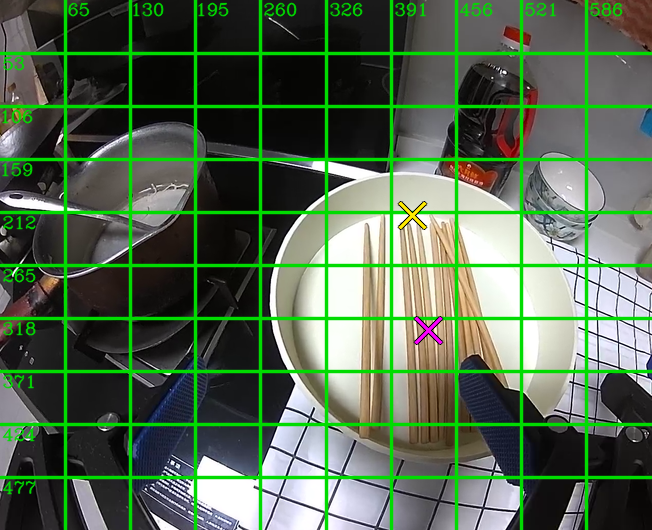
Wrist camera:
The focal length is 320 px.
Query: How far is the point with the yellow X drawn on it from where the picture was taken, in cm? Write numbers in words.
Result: Thirty-seven centimetres.
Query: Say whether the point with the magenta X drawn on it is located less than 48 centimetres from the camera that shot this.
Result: Yep.
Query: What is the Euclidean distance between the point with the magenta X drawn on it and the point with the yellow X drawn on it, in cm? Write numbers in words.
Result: Fifteen centimetres.
